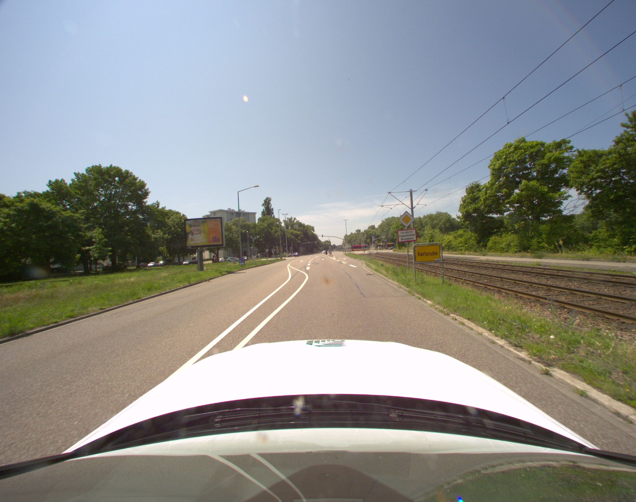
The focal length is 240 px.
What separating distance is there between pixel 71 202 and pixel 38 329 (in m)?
53.0

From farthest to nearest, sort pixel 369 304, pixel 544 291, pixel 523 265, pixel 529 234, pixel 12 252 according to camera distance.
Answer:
pixel 12 252
pixel 529 234
pixel 523 265
pixel 544 291
pixel 369 304

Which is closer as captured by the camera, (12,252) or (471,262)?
(471,262)

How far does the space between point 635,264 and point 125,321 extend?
869 inches

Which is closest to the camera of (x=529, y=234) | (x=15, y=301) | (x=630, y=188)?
(x=15, y=301)

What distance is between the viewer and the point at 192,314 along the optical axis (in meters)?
6.24

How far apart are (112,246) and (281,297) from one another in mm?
55889

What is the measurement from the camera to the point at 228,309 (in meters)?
6.41

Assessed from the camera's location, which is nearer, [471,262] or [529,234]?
[471,262]

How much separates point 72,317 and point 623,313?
12530mm

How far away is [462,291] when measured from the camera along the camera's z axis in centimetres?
687

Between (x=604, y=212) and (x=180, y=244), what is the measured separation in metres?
71.8

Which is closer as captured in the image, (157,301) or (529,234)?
(157,301)

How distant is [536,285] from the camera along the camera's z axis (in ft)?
26.7

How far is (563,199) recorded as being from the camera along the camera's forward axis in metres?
20.1

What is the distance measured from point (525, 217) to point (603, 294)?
22.5 metres

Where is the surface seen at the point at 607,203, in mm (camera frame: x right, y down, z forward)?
(18729, -3009, 15646)

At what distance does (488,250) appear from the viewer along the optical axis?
2965 cm

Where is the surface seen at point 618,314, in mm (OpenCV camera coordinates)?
(5598, 1213, 4503)

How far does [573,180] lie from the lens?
53.7 feet

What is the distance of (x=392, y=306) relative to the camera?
6370mm

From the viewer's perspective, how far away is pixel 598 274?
945 centimetres

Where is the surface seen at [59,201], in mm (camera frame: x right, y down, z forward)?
(-48678, -8840, 44152)
